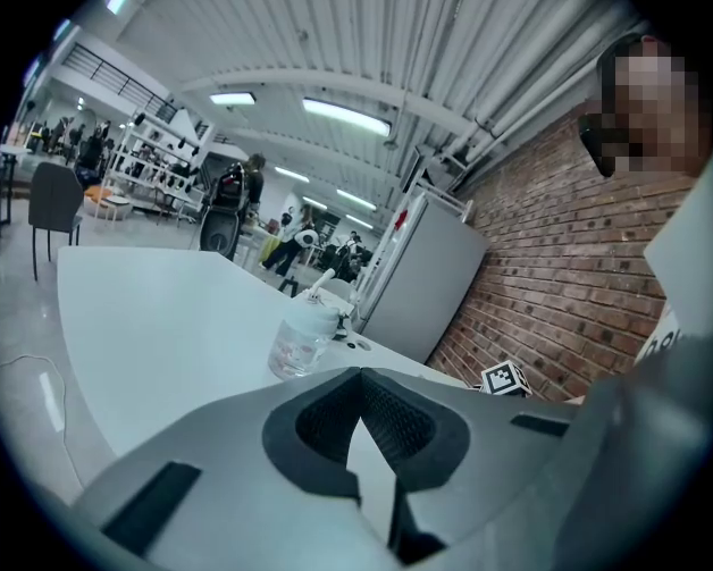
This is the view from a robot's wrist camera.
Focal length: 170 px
Q1. Measure the spot at (416, 194) to the bottle at (301, 343), straight line.
a) 4.21 m
b) 6.50 m
c) 1.77 m
d) 2.73 m
A1. c

Q2. Estimate the camera's range to the bottle at (301, 343).
a) 0.68 m
b) 0.41 m
c) 0.25 m
d) 0.15 m
A2. c

Q3. I'm trying to tell which is farther from the camera, the spot at (374, 200) or the spot at (481, 326).
a) the spot at (481, 326)
b) the spot at (374, 200)
A3. b

Q4. I'd like to know the distance between the spot at (324, 149) and the spot at (361, 160).
a) 0.90 m
b) 0.55 m
A4. a

Q5. From this vantage point, how far off is the spot at (361, 160)?
a) 1.79 m
b) 3.15 m
A5. b

Q6. Determine whether the spot at (416, 194) or the spot at (324, 149) is closer to the camera.
a) the spot at (416, 194)
b) the spot at (324, 149)
A6. a

Q7. Which would the camera see as farther away: the spot at (280, 191) or the spot at (471, 198)?
a) the spot at (471, 198)
b) the spot at (280, 191)
A7. b

